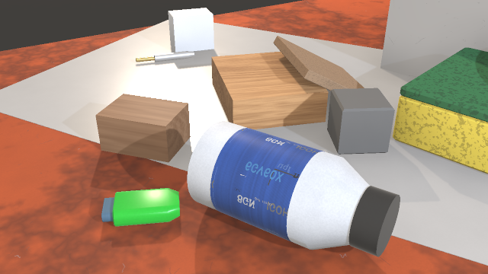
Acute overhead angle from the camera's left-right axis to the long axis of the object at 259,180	33 deg
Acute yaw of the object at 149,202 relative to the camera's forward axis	82 deg
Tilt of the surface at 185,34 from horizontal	90 deg
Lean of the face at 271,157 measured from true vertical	67 deg
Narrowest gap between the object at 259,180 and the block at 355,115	58 mm
